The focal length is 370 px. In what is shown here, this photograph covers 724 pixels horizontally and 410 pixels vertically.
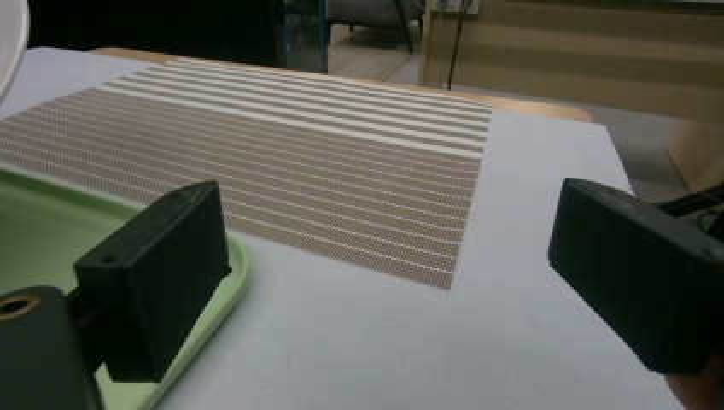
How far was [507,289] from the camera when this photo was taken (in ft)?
0.661

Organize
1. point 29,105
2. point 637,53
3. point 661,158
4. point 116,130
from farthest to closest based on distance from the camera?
point 661,158, point 637,53, point 29,105, point 116,130

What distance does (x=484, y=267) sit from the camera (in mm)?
215

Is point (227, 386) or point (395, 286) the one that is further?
point (395, 286)

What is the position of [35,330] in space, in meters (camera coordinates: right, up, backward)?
(-0.046, -0.018, -0.051)

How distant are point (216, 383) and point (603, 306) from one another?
15.1 cm

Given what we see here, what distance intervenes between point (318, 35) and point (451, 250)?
2.118 meters

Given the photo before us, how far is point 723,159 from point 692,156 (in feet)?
0.764

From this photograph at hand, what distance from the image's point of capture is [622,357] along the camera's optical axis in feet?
0.555

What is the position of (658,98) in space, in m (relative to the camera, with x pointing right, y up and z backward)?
(1.078, 0.387, -1.337)

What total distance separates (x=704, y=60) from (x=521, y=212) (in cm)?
150.6

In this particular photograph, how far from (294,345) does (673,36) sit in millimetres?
1624

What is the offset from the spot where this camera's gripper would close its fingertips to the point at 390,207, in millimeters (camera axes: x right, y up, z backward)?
(11, 5, -147)

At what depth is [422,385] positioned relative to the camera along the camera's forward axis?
15.9cm

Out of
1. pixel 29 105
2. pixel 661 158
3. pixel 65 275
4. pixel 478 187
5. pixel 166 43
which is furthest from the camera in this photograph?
pixel 661 158

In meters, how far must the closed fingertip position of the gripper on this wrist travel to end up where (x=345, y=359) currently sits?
0.086

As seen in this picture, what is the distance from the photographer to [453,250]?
0.226 meters

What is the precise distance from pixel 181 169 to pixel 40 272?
0.118 metres

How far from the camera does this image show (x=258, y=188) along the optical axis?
276 millimetres

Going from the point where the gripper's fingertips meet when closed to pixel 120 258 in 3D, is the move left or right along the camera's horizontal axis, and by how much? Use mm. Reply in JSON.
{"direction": "left", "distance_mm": 49}

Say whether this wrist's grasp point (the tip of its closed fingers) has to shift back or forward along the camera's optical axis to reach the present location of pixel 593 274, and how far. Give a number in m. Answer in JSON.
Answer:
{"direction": "back", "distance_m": 0.035}

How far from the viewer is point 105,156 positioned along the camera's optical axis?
1.017ft

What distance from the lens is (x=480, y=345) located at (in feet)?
0.570

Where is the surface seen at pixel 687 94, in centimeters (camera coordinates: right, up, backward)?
(115.4, 38.9, -130.5)

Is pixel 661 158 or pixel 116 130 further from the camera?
pixel 661 158

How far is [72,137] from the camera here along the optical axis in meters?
0.337

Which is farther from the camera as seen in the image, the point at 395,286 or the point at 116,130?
the point at 116,130
